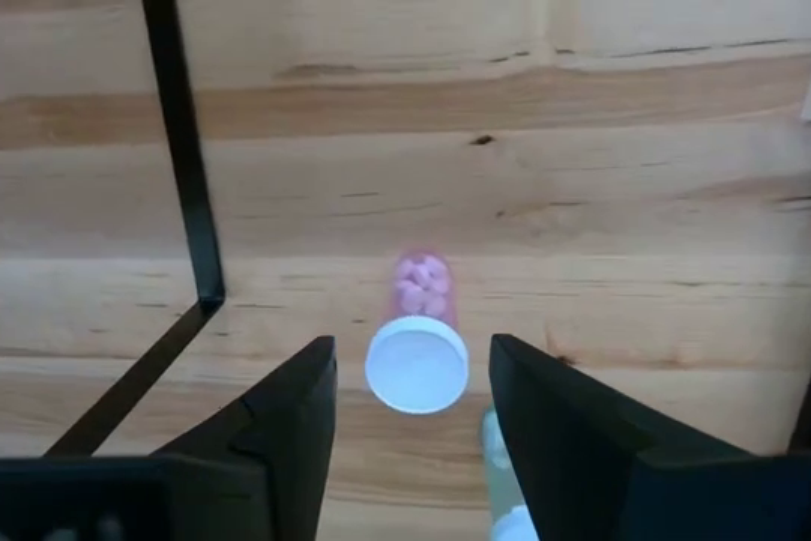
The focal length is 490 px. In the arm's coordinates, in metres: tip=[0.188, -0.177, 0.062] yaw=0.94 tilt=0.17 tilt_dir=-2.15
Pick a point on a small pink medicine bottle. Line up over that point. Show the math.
Small pink medicine bottle: at (416, 353)
Spot straight below the gripper: (427, 326)
Offset right in the picture ≈ -0.003 m
Offset up in the picture ≈ -0.008 m
Picture right, in the arm's axes = (cos(yaw), sin(yaw)) = (cos(0.94), sin(0.94)) = (0.590, 0.808)
Picture up, in the arm's axes = (-sin(yaw), cos(yaw)) = (-0.808, 0.590)
Move = offset right * picture right + offset up * picture up = -0.003 * (0.590, 0.808) + (-0.008) * (-0.808, 0.590) = (0.005, -0.007) m
New position = tip + move = (0.188, -0.177) + (0.005, -0.007) = (0.193, -0.184) m
Distance to move = sqrt(0.005^2 + (-0.007)^2) = 0.009 m
Lined up to begin with (within 0.02 m)? 0.009 < 0.02, so yes
